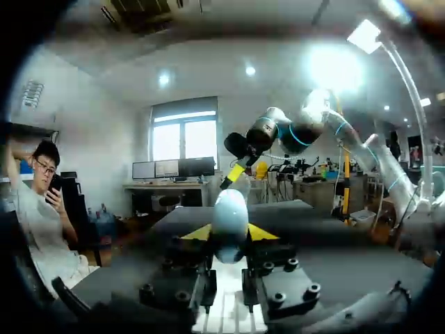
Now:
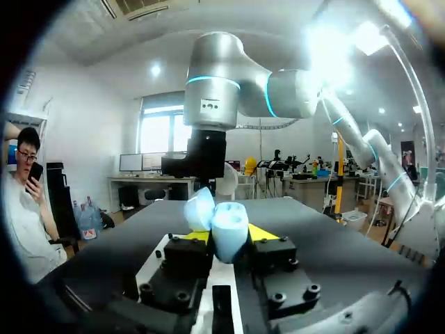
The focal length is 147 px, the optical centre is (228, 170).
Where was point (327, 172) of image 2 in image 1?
[335, 173]
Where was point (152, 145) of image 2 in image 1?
[164, 153]
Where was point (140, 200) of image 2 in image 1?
[153, 207]
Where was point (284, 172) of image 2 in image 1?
[294, 175]
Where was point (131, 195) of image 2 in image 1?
[145, 202]
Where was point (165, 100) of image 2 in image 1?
[175, 108]
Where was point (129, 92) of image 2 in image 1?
[138, 101]
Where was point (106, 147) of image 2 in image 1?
[118, 156]
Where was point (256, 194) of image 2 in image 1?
[268, 197]
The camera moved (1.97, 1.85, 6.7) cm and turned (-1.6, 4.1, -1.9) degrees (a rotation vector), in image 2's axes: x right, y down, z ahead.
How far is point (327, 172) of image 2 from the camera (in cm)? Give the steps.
In image 1: (335, 173)
Lens distortion: too large to triangulate
Estimated depth ≈ 180.5 cm
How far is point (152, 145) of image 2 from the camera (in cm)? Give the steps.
In image 1: (164, 153)
Lens distortion: too large to triangulate
Estimated depth ≈ 275.8 cm
